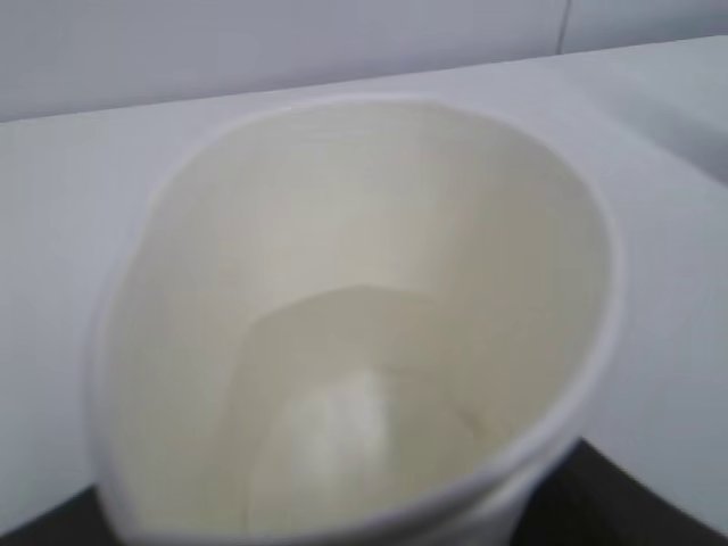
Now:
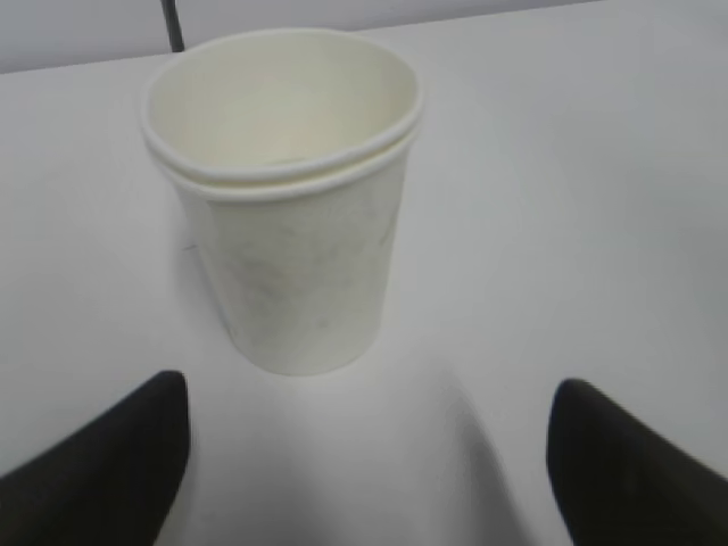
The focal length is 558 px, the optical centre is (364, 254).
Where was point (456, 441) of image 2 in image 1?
out of view
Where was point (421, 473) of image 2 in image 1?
out of view
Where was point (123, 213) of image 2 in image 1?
out of view
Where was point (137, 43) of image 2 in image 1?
out of view
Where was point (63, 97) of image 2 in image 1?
out of view
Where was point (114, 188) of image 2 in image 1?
out of view
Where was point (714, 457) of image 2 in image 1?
out of view
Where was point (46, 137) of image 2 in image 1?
out of view
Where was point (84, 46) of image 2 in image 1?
out of view
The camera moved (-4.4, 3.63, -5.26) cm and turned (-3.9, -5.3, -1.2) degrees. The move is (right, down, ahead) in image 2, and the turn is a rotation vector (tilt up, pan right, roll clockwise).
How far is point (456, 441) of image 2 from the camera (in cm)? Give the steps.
In image 1: out of view, so can't triangulate
Depth by eye ≈ 15.6 cm
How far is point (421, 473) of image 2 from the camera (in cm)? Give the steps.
In image 1: out of view, so can't triangulate
Depth by eye ≈ 14.9 cm
